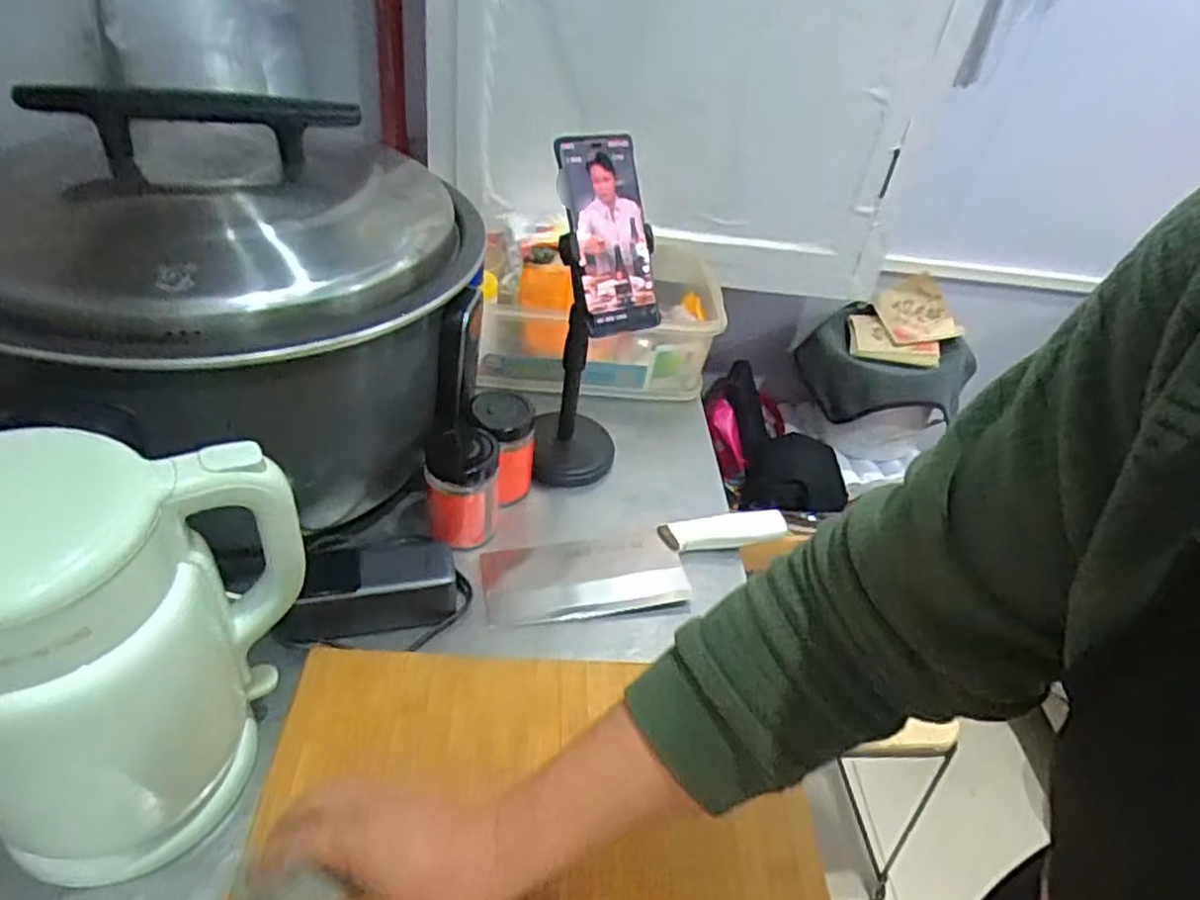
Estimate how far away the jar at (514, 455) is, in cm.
73.3
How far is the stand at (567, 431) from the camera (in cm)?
72.3
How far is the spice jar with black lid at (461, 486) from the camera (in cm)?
67.8
